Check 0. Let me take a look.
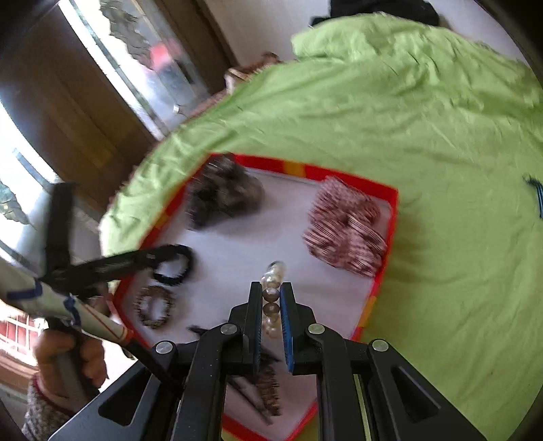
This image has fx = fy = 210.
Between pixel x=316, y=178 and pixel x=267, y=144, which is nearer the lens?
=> Pixel x=316, y=178
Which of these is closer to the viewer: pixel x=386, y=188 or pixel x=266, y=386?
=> Pixel x=266, y=386
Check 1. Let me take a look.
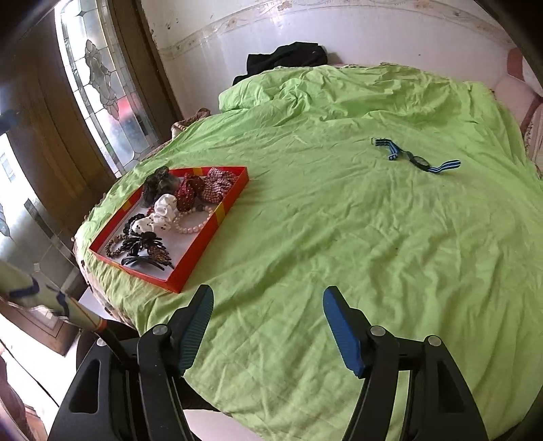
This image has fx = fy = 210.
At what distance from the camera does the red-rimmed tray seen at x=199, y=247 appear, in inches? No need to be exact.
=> 11 inches
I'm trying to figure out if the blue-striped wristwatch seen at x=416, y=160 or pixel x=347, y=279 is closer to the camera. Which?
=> Pixel x=347, y=279
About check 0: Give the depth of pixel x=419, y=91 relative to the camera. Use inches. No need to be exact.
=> 11 inches
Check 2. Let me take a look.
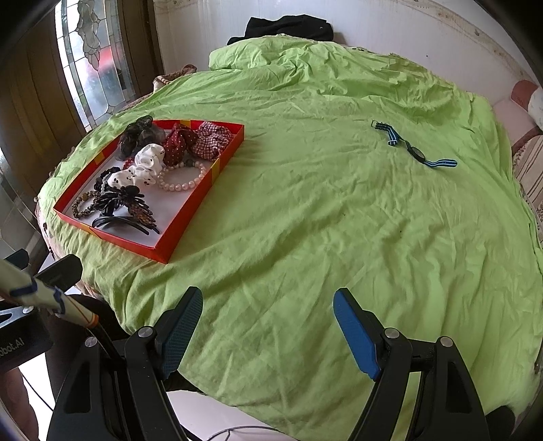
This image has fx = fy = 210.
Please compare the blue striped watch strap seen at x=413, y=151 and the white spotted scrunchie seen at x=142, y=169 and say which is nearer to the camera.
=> The white spotted scrunchie
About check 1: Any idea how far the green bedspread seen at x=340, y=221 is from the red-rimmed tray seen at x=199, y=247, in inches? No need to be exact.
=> 8 inches
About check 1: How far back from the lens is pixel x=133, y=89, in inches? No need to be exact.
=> 31 inches
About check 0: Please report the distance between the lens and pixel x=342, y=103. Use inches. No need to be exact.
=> 12 inches
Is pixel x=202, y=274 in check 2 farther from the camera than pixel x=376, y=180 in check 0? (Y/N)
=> N
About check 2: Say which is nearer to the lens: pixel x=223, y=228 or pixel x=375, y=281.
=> Pixel x=375, y=281
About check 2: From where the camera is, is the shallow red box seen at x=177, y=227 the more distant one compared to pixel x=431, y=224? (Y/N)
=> N
